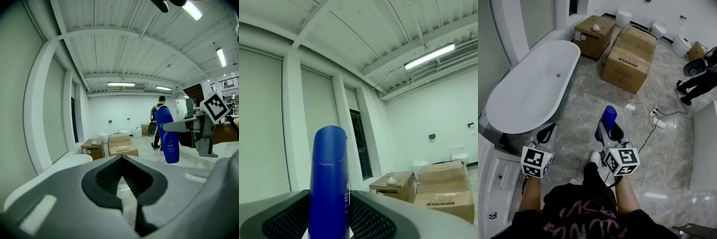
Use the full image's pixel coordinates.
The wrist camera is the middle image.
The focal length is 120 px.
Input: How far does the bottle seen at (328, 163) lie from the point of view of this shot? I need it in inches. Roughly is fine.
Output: 3
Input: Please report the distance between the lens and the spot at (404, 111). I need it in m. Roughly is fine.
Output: 3.58
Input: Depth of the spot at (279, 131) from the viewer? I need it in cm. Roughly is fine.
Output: 112
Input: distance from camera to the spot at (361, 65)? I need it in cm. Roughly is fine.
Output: 259
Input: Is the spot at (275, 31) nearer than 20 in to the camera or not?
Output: No
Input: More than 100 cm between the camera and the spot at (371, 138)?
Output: Yes
